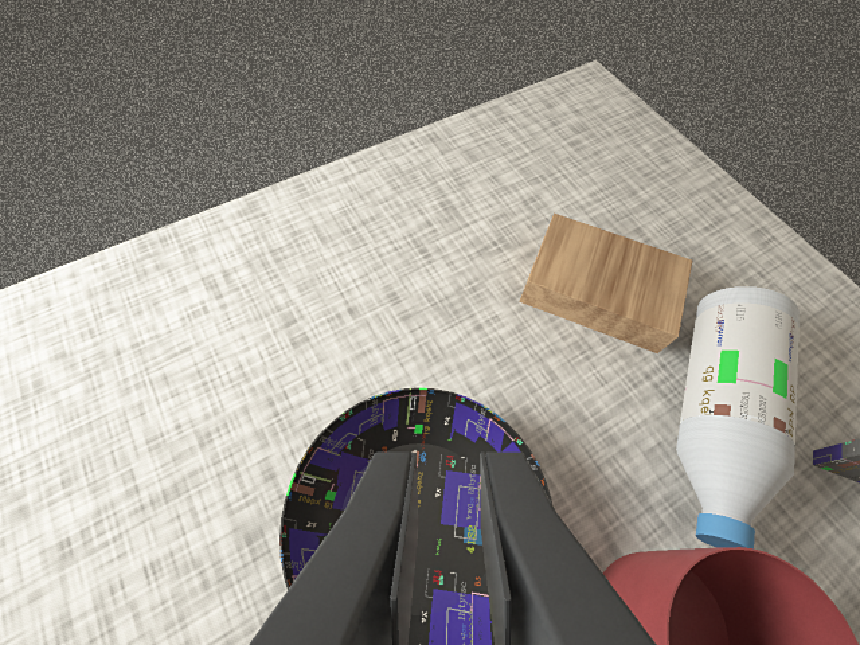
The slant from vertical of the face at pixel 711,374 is 31 degrees.
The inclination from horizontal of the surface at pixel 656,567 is 89 degrees.
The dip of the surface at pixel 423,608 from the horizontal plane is 2 degrees.
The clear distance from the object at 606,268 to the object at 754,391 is 1.3 cm.
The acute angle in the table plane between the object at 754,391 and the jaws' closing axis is 68 degrees.
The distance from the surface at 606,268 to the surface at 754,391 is 13.3 cm.
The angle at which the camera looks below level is 63 degrees.
